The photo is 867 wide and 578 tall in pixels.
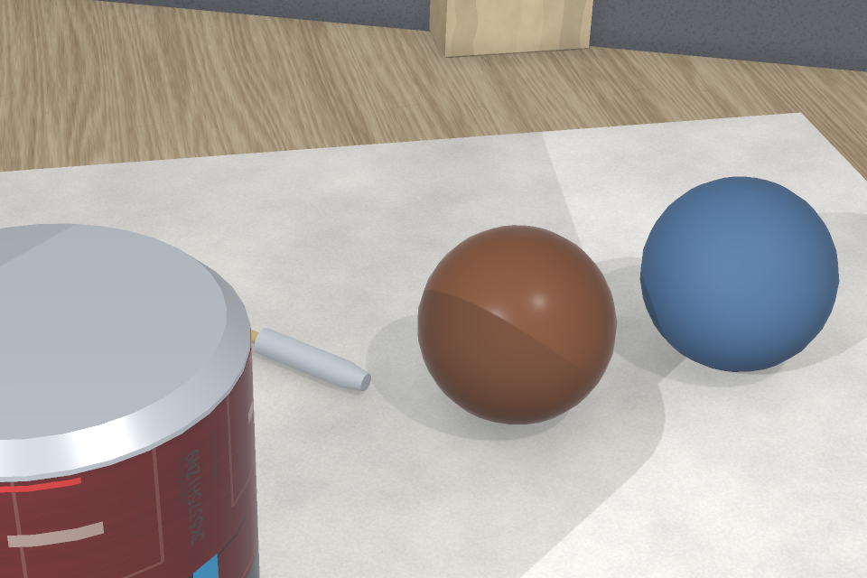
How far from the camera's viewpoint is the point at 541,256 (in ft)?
1.307

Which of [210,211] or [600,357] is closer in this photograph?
[600,357]

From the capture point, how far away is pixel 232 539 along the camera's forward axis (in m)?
0.272

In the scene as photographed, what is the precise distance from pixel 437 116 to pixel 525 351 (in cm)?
199.0

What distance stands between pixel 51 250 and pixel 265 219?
9.14 inches

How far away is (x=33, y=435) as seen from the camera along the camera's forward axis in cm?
23.7

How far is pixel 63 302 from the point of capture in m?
0.269

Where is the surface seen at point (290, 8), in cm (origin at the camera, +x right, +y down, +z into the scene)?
(-24.6, -48.1, 265.6)

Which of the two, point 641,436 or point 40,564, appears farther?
point 641,436

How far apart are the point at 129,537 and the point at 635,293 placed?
263 millimetres

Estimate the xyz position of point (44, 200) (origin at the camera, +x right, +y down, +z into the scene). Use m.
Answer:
(-0.131, -0.030, 0.520)

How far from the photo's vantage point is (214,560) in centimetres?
26.8

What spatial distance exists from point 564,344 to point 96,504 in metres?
0.175

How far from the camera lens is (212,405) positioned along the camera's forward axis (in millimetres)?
252

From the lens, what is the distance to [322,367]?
43.4 cm

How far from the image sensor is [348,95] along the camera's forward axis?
241.6 cm

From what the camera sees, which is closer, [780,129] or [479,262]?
[479,262]
